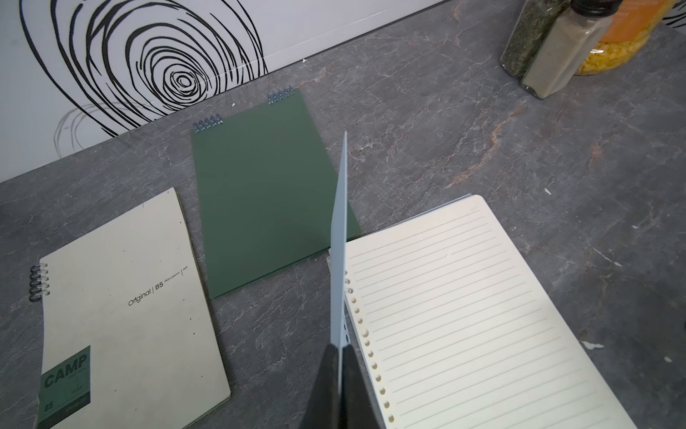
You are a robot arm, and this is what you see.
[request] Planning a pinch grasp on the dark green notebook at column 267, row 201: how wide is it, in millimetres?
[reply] 188
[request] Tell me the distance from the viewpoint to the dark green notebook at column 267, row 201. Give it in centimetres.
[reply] 31.8
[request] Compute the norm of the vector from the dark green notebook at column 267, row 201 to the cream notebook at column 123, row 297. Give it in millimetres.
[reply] 195
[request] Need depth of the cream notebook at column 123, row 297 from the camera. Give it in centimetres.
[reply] 28.2
